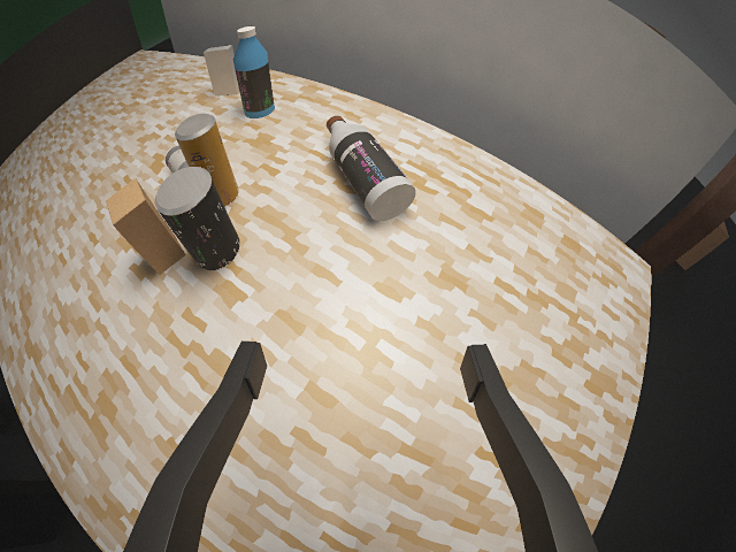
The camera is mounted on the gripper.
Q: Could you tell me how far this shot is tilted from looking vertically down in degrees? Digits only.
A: 27
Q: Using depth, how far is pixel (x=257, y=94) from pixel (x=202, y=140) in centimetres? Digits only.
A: 23.4
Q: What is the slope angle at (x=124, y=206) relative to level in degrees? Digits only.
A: 1
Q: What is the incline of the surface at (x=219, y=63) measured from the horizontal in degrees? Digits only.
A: 90
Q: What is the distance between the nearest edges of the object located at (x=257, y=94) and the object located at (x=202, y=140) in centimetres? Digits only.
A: 17.4
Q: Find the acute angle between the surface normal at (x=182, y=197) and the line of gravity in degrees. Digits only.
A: 0
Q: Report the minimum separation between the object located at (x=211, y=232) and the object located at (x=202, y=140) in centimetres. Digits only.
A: 3.6
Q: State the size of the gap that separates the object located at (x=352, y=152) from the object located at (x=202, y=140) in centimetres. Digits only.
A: 14.3
